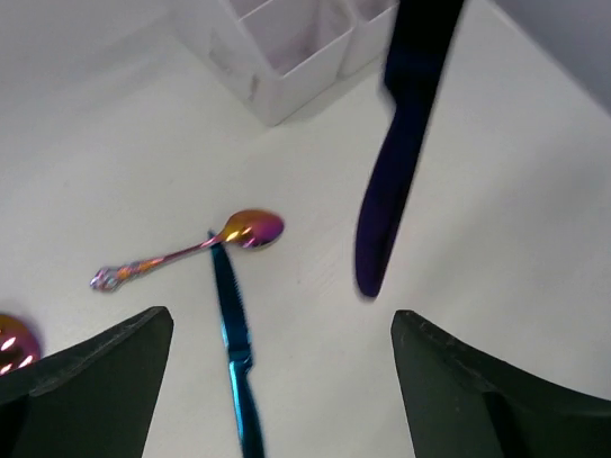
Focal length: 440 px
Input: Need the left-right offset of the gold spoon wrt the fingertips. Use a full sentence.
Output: With respect to the gripper tips, the lateral displacement of the gold spoon is 3.2 centimetres left.
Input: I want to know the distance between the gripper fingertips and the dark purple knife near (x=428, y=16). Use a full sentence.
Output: The distance from the fingertips to the dark purple knife near (x=428, y=16) is 10.6 centimetres.
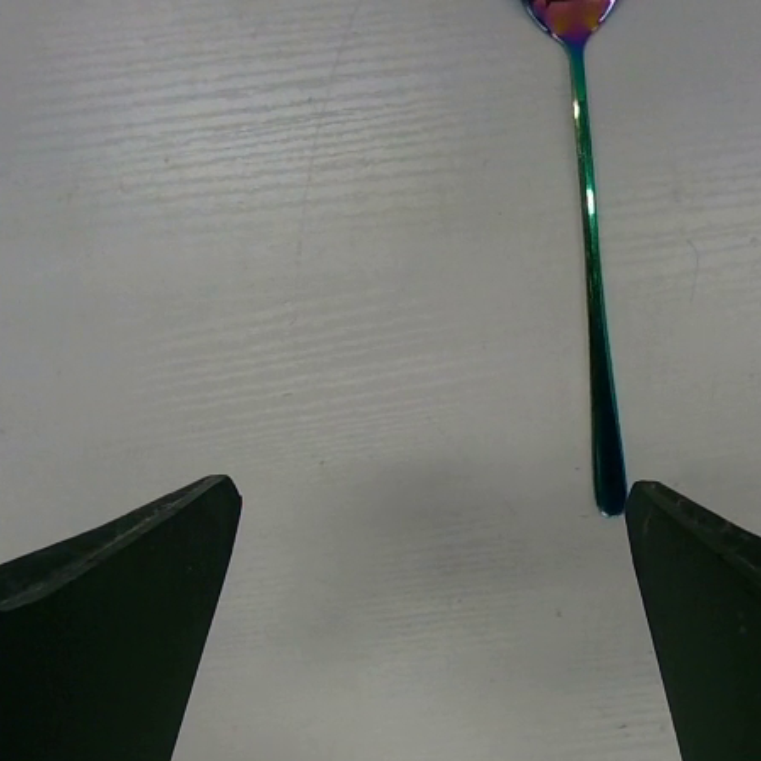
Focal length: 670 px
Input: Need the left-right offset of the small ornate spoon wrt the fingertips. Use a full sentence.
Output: With respect to the gripper tips, the lateral displacement of the small ornate spoon is 4.0 centimetres right.
